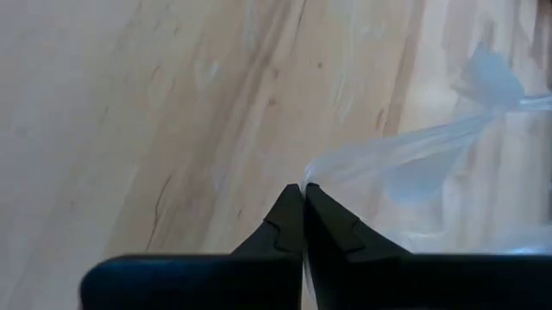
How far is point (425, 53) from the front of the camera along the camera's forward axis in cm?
21.4

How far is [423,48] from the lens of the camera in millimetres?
213

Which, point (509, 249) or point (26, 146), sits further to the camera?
point (509, 249)

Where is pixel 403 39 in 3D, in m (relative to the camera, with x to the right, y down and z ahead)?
(0.092, -0.082, 0.200)

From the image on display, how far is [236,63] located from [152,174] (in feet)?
0.210

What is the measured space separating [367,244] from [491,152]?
29.7 centimetres

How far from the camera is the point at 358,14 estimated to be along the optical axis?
178mm

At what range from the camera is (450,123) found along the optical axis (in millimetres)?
234

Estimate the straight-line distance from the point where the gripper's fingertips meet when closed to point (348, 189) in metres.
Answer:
0.089

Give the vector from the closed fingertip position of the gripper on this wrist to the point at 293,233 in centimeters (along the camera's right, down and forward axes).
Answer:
(-0.6, 0.1, -4.2)

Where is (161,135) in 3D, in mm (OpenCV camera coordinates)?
(-47, -7, 116)

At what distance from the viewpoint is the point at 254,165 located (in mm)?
137

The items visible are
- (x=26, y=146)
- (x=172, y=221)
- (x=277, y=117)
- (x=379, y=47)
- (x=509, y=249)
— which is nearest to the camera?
(x=26, y=146)

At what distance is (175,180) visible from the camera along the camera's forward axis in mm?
118

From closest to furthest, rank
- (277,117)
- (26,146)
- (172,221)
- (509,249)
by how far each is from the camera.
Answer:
1. (26,146)
2. (172,221)
3. (277,117)
4. (509,249)

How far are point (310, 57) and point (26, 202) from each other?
5.51 inches

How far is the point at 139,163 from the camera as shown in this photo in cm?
11.1

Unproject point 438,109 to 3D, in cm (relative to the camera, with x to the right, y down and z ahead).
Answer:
(13.0, -3.4, 22.0)

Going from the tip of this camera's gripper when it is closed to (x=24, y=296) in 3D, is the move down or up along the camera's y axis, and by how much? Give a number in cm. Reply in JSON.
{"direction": "down", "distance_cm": 2.9}

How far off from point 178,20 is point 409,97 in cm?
16.1

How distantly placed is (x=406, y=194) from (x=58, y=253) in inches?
8.47

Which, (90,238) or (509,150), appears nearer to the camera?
(90,238)

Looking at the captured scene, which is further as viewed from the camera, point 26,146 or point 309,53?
point 309,53

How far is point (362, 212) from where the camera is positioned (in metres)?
0.194

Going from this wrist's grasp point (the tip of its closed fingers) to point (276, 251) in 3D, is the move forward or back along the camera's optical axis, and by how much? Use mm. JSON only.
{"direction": "back", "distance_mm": 50}

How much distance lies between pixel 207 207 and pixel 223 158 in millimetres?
23

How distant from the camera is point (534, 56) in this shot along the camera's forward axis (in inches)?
12.63
